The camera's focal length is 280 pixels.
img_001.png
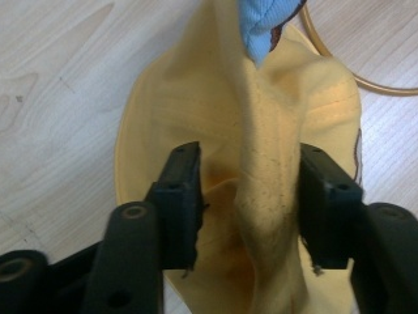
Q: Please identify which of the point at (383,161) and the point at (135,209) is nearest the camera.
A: The point at (135,209).
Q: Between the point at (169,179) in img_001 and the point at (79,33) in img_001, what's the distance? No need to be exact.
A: ~17cm.
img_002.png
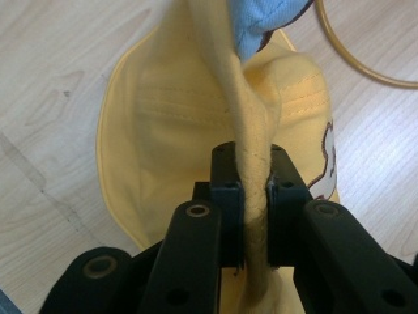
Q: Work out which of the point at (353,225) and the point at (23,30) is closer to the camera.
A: The point at (353,225).
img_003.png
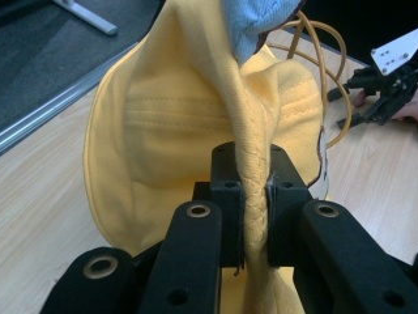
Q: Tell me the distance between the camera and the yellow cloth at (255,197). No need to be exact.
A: ~8cm.
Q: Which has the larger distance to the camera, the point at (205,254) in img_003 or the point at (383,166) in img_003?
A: The point at (383,166) in img_003.
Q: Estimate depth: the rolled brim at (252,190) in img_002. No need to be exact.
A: ~8cm.
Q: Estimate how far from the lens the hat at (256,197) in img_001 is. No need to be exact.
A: ~8cm.
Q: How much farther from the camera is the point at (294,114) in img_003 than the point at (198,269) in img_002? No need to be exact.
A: 8cm.
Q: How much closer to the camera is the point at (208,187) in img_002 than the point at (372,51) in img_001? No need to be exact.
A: 11cm.
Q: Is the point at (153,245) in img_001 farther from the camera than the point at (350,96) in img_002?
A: No.
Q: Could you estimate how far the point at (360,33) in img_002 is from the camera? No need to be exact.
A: ~22cm.
